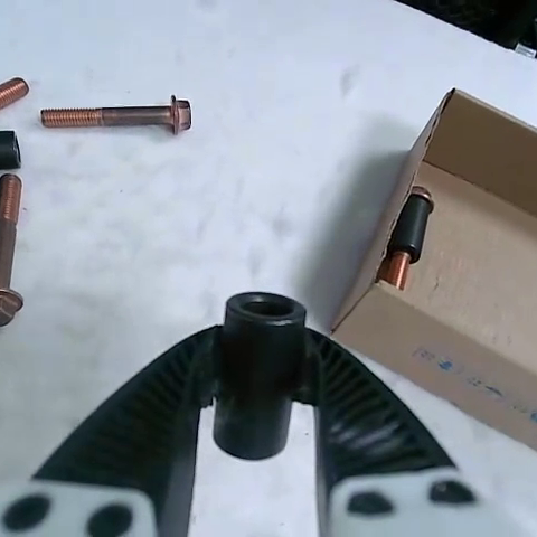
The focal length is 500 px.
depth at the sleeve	11.8 centimeters
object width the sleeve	2.1 centimeters
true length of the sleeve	4.1 centimeters
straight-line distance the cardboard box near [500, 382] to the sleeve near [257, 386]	11.3 centimeters
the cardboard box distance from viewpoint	18.7 centimeters
